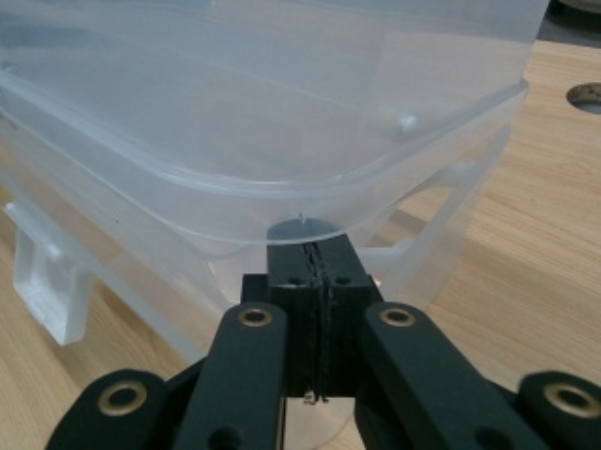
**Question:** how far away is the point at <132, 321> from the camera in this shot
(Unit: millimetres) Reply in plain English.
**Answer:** The camera sees the point at <132, 321> at a depth of 263 millimetres.

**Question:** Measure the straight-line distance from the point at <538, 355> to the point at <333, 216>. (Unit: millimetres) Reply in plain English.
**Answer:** The straight-line distance between the point at <538, 355> and the point at <333, 216> is 177 millimetres.

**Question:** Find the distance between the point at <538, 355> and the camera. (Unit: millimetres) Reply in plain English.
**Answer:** The point at <538, 355> appears at a camera distance of 225 millimetres.

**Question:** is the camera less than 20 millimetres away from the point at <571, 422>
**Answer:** No

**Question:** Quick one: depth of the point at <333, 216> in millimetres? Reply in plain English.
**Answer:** From the lens, the point at <333, 216> is about 113 millimetres away.

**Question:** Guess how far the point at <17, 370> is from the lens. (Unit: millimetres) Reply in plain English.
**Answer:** The distance from the camera to the point at <17, 370> is 248 millimetres.

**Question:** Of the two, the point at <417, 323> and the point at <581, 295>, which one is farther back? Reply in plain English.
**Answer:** When the point at <417, 323> and the point at <581, 295> are compared by camera distance, the farther is the point at <581, 295>.

